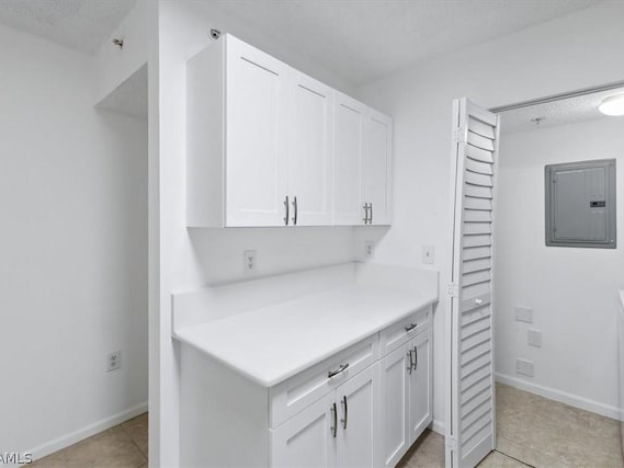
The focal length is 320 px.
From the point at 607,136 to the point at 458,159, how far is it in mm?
1090

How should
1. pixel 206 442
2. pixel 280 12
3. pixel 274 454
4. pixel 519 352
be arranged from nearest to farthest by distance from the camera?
pixel 274 454, pixel 206 442, pixel 280 12, pixel 519 352

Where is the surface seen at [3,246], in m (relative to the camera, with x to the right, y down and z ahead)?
(-1.72, 0.07, 1.73)

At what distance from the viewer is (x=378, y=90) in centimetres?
243

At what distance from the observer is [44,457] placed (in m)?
1.86

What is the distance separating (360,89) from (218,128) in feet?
5.33

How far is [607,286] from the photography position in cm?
208

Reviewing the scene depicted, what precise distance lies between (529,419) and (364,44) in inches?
105

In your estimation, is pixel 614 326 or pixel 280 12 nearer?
pixel 280 12

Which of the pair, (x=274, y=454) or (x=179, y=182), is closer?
(x=274, y=454)

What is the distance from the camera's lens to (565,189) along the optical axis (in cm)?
206

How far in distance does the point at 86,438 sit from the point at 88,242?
1273mm

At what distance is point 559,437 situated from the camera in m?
1.99

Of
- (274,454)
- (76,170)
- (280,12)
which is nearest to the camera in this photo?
(274,454)

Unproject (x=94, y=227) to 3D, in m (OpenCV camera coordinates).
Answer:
(-1.45, -0.04, 2.08)

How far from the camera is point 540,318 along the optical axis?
90.1 inches

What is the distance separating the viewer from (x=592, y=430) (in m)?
2.04

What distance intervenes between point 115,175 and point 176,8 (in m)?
1.21

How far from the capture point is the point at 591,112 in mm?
1903

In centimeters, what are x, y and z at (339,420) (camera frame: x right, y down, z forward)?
(11, 78, 134)

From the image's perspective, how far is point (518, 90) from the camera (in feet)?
6.06

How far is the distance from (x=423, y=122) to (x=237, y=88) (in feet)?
4.58

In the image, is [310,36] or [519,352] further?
[519,352]
